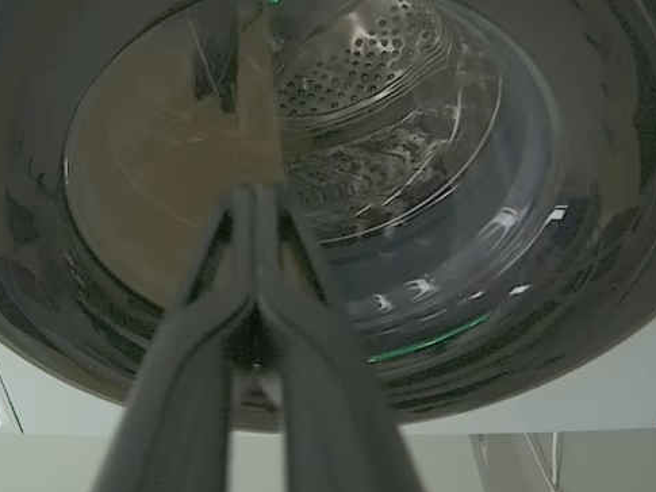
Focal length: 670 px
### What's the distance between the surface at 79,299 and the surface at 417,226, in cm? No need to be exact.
24 centimetres

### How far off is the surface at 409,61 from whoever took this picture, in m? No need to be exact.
0.39 metres

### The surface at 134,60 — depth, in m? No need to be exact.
0.35 metres

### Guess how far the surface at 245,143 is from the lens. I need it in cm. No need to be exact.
43 centimetres

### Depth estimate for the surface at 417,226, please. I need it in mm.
492 millimetres

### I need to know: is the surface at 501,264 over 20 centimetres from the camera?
Yes

